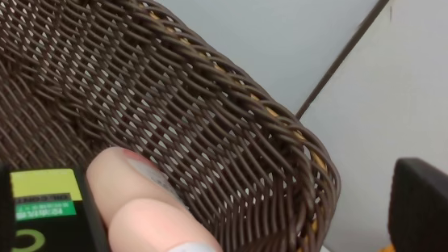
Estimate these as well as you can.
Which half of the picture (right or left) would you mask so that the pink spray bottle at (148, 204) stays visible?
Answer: right
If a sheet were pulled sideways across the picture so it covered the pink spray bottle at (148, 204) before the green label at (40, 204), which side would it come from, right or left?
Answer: right
